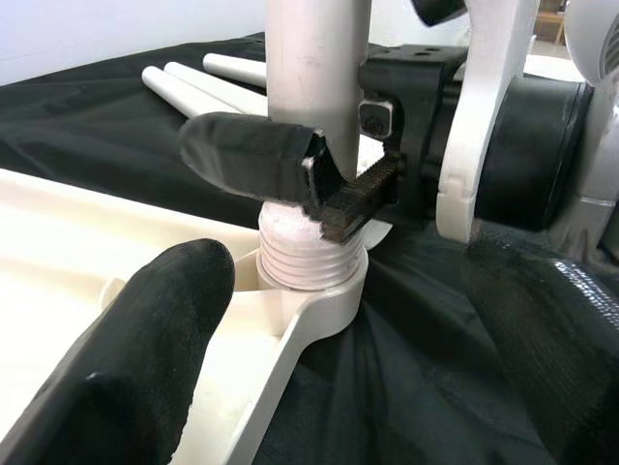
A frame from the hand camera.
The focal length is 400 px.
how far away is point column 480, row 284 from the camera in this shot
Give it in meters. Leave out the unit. 0.088
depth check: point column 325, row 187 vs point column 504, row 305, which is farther point column 325, row 187
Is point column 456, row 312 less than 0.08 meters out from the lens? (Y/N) N
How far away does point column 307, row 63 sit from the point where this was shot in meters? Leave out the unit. 0.122
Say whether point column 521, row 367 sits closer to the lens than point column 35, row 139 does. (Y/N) Y
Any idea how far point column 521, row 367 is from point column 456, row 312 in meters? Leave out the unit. 0.123
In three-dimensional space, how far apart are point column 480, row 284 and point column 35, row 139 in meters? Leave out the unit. 0.404
